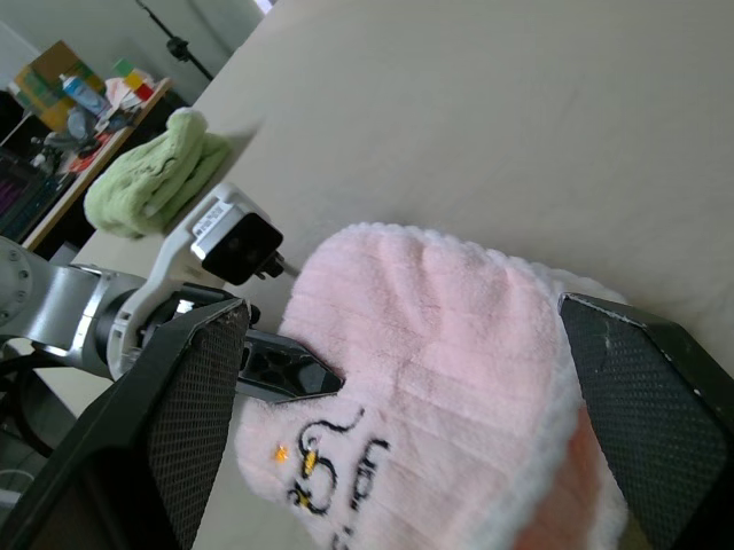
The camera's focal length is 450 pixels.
Q: What's the depth of the spot at (63, 329) in this frame? Roughly is fine.
A: Around 25 cm
Q: Looking at this photo, what's the depth of the spot at (599, 87)? Roughly is fine.
A: Around 24 cm
Q: I'd like the distance from the camera to the spot at (278, 402). Roughly is fine.
A: Around 20 cm
Q: Estimate the distance between the camera and the towel near (423, 332). Roughly is fine.
A: Around 17 cm
Q: Compute the depth of the spot at (56, 305) in camera coordinates. Roughly is fine.
A: Around 26 cm
Q: For this image, is the spot at (190, 174) less than 90 cm away from the camera? Write 1 for yes and 0 for no.
A: 1
Q: Which is the more distant of the spot at (508, 465) and the spot at (186, 366)?
A: The spot at (508, 465)
